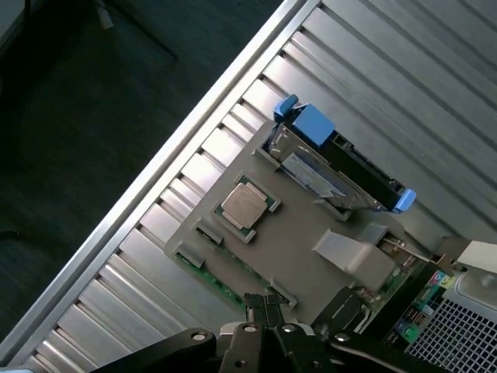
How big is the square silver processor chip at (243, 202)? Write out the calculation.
Actual span ≈ 4.4 cm
Edges: (231, 192), (260, 217)
Span in pixels = √((260 − 231)² + (217 − 192)²) = 38 px
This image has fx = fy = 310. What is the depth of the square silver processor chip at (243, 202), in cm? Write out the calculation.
Depth = focal length × actual span / span in pixels = 310 × 4.4 / 38 = 35.9 cm
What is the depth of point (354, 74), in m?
0.38
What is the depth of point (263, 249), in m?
0.36
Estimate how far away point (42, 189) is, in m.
1.20
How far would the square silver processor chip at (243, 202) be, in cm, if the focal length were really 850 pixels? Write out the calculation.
Depth = focal length × actual span / span in pixels = 850 × 4.4 / 38 = 98.4 cm
